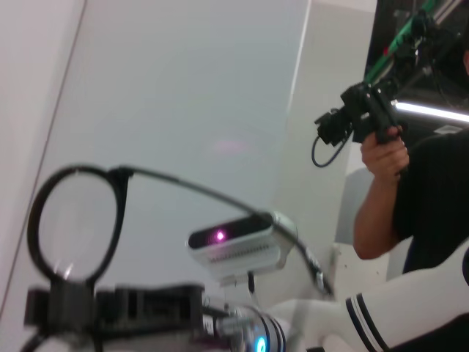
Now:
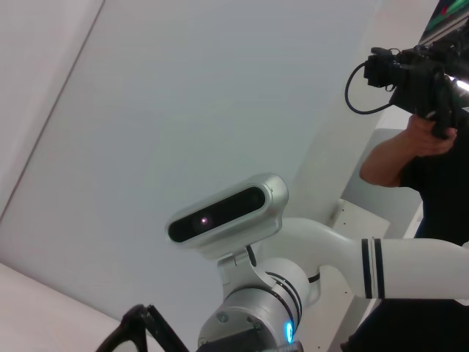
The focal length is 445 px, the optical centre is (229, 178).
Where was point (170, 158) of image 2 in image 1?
[145, 240]
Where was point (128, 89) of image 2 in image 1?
[92, 186]
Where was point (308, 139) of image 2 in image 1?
[268, 189]
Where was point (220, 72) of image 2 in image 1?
[172, 151]
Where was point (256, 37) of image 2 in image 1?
[197, 112]
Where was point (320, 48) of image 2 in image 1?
[256, 107]
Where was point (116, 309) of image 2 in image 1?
out of view
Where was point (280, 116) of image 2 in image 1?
[237, 175]
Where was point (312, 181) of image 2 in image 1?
[303, 233]
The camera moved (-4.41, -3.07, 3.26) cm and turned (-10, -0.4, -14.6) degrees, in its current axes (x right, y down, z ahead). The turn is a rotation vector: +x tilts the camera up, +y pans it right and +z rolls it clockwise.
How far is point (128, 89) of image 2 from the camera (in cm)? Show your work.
Same point in image 1: (92, 186)
Lens distortion: small
With the camera's turn undone = (92, 186) rotated by (10, 0.4, 14.6) degrees = (105, 73)
Parallax in x = 105 − 128 = -23 px
Pixels from centre = 105 − 229 = -124 px
Depth = (focal length × move right − pixels from centre × move ahead) ÷ parallax = (445 × (-4.41) − (-124) × 3.26) ÷ (-23) = (-1962.45 − (-404.24)) ÷ (-23) = -1558.21 ÷ (-23) = 67.7 cm
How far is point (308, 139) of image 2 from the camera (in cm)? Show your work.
Same point in image 1: (268, 189)
Lens distortion: small
With the camera's turn undone = (268, 189) rotated by (10, 0.4, 14.6) degrees = (277, 122)
Parallax in x = 277 − 308 = -31 px
Pixels from centre = 277 − 229 = 48 px
Depth = (focal length × move right − pixels from centre × move ahead) ÷ parallax = (445 × (-4.41) − 48 × 3.26) ÷ (-31) = (-1962.45 − 156.48) ÷ (-31) = -2118.93 ÷ (-31) = 68.4 cm
